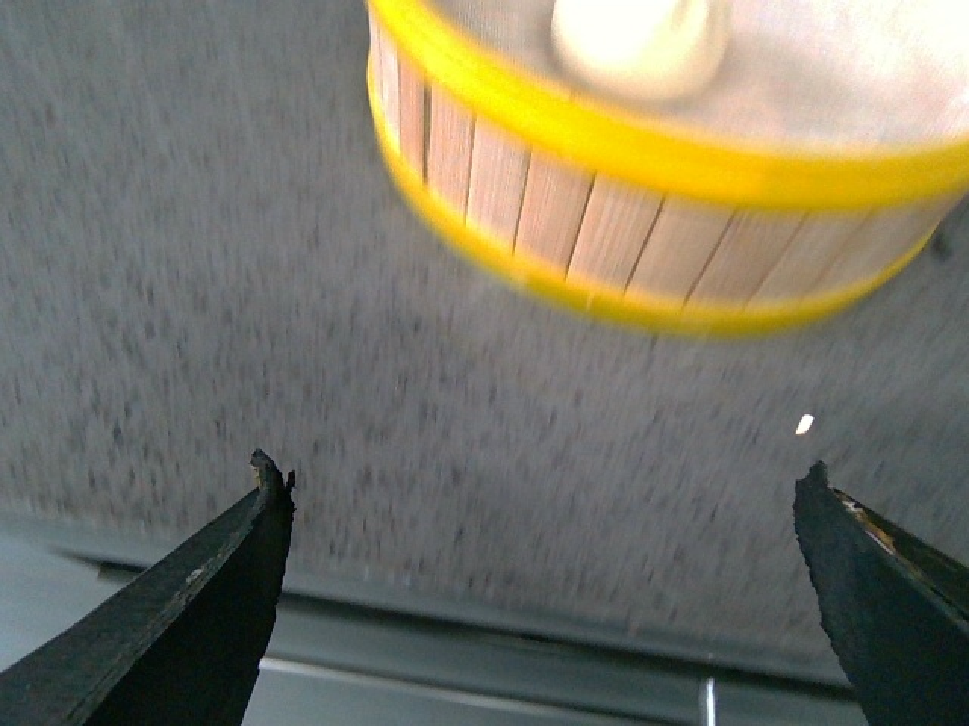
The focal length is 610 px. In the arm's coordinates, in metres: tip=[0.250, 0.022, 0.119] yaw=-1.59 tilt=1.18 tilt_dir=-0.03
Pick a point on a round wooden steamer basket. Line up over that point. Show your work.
Round wooden steamer basket: pixel (663, 227)
Going straight down, the gripper lands at: (504, 599)
Gap right in the picture ≈ 0.037 m
Gap up in the picture ≈ 0.081 m
Picture right, in the arm's axes = (cos(yaw), sin(yaw)) = (cos(-1.59), sin(-1.59)) = (-0.019, -1.000)
Picture up, in the arm's axes = (-sin(yaw), cos(yaw)) = (1.000, -0.019)
Move = gap right × picture right + gap up × picture up = 0.037 × (-0.019, -1.000) + 0.081 × (1.000, -0.019) = (0.080, -0.039) m
Target = tip + move = (0.250, 0.022) + (0.080, -0.039) = (0.330, -0.017) m
Length of the move = √(0.080² + (-0.039)²) = 0.089 m
Lined up before moving (within 0.02 m)? 0.089 ≥ 0.02, so no
